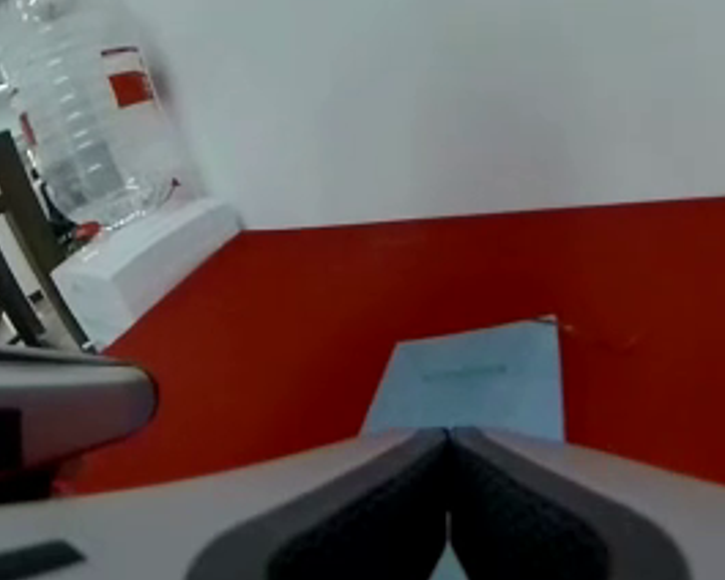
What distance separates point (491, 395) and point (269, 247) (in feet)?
1.748

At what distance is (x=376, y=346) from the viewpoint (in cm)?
41.6

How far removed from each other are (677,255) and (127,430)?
47.6 cm

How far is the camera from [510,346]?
32.3 centimetres

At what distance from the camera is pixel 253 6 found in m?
0.566

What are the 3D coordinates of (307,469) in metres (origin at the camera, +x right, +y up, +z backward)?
(-0.012, -0.038, -0.088)

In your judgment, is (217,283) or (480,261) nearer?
(480,261)

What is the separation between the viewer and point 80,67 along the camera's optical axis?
22.75 inches

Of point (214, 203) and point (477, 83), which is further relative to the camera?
point (214, 203)

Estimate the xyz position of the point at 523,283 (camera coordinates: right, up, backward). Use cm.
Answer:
(17.1, 0.5, -41.9)

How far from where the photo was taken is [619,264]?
1.263 ft

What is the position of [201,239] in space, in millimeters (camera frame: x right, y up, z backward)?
(-302, 88, -763)

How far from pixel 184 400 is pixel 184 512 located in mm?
412

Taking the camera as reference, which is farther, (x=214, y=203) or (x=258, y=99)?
(x=214, y=203)

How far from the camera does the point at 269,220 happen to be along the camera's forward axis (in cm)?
80.5

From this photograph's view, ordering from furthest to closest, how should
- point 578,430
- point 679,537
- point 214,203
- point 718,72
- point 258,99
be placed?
1. point 214,203
2. point 258,99
3. point 718,72
4. point 578,430
5. point 679,537

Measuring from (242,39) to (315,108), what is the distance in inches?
7.02

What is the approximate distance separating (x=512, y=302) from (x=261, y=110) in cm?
53.1

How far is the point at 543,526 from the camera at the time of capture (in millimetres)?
68

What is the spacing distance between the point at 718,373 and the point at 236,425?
404 millimetres

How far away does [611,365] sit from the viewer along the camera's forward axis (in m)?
0.290

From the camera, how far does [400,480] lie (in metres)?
0.088

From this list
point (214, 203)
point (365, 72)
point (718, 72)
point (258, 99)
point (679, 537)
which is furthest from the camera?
point (214, 203)
